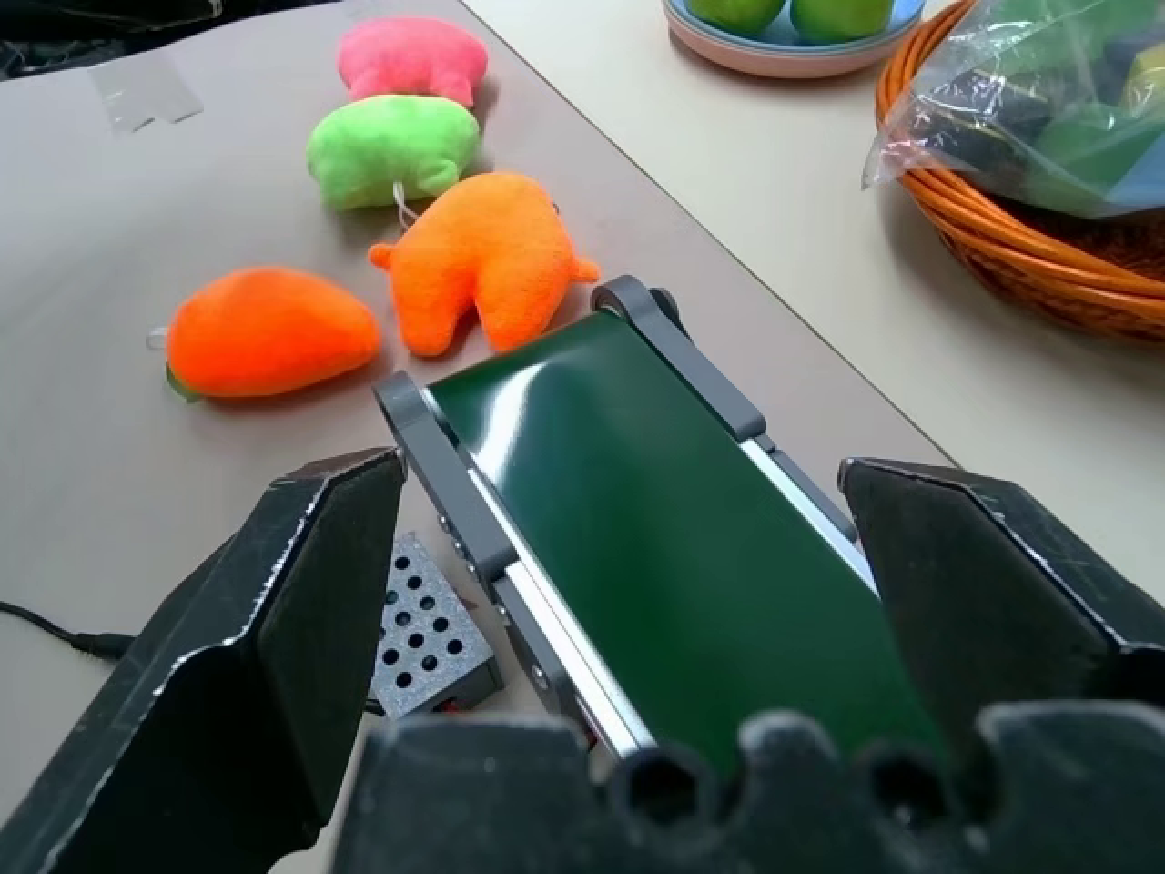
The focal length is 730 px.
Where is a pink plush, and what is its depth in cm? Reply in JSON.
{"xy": [414, 55], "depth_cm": 45.5}
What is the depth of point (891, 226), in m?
0.41
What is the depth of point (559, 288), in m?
0.35
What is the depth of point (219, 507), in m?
0.31
